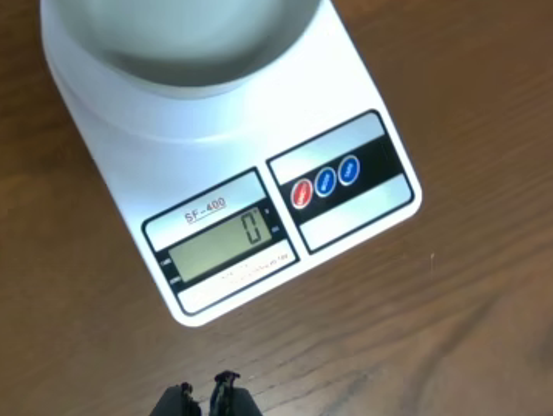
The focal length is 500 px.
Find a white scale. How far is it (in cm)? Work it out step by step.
Position in the image: (221, 146)
Edge pixels: (99, 168), (351, 43)
Size in the image = sqrt((351 - 99)**2 + (168 - 43)**2) = 281 px
Real size ~ 15.0 cm
Distance from the camera = focal length * real size / size in the image = 500 * 15.0 / 281 = 26.7 cm
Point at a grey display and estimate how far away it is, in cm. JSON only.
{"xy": [221, 243], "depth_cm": 26.2}
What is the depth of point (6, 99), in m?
0.279
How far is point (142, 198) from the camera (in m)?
0.257
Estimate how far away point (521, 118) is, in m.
0.297
